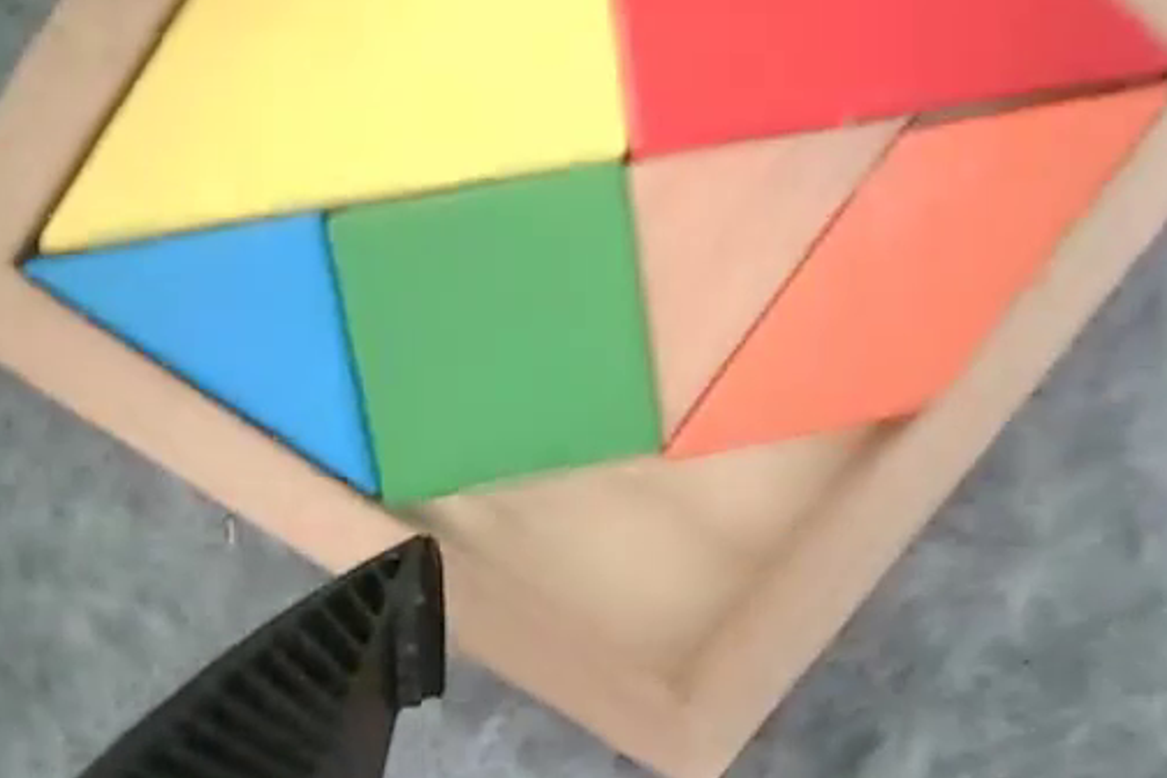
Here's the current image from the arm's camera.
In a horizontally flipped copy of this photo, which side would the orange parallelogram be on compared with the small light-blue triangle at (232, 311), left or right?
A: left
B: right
A
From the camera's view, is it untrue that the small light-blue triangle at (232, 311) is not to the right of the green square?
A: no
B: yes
A
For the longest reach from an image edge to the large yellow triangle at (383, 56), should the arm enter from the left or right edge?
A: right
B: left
A
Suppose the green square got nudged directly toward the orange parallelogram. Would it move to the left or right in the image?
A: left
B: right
B
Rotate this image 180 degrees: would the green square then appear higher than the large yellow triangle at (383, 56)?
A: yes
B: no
A
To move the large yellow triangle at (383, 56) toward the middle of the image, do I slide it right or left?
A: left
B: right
B
